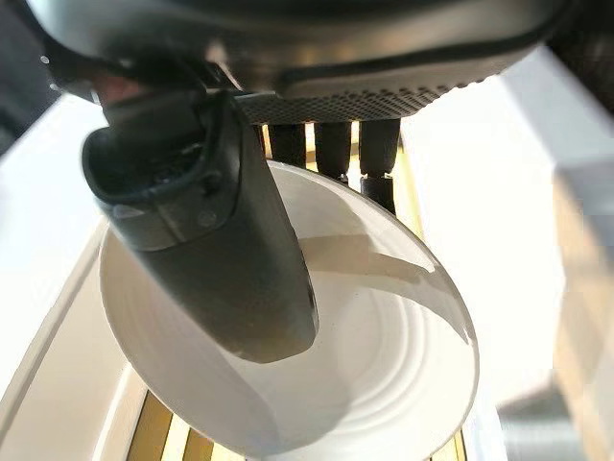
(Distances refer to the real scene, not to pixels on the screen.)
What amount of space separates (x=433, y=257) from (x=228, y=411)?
148 millimetres

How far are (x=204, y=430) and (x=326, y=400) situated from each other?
7.1 cm

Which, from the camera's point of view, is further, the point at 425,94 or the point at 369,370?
the point at 369,370

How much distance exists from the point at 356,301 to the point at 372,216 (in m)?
0.049

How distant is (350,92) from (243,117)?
24 millimetres

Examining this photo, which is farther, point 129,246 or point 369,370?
point 369,370

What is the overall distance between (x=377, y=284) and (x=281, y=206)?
0.069 meters

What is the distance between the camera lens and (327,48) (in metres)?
0.048

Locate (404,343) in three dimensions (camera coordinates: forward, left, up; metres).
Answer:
(0.130, -0.044, -0.046)

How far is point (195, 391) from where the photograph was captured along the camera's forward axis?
0.550ft

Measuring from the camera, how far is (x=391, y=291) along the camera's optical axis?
123 millimetres

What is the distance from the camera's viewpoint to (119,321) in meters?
0.149

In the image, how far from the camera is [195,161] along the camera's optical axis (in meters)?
0.051

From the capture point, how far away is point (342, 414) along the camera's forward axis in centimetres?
15.7

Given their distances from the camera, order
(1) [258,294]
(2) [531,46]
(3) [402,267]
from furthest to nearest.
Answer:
(3) [402,267] → (1) [258,294] → (2) [531,46]

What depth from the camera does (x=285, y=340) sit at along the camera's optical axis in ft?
0.313

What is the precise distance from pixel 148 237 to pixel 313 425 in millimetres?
152

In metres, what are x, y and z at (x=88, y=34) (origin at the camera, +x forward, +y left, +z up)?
(0.042, 0.032, 0.030)

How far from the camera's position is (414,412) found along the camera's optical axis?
0.435 feet

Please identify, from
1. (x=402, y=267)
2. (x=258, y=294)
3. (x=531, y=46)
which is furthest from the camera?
(x=402, y=267)

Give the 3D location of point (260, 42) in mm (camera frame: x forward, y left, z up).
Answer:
(46, 7, 31)

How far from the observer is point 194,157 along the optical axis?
0.170 feet

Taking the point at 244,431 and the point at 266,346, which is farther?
the point at 244,431
